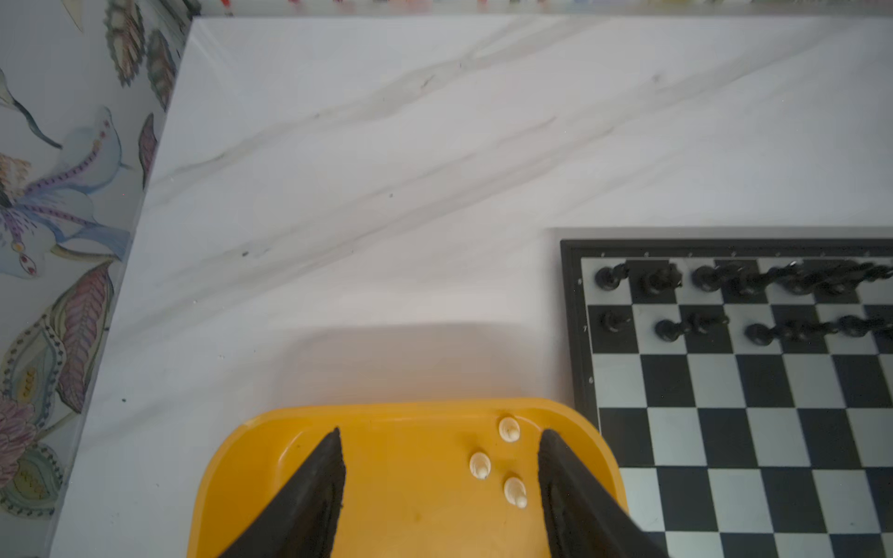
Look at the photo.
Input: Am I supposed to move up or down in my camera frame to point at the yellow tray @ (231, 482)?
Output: Down.
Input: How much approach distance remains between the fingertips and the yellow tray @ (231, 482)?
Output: Approx. 2.4 inches.
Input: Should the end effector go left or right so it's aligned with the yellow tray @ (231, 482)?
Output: Left.
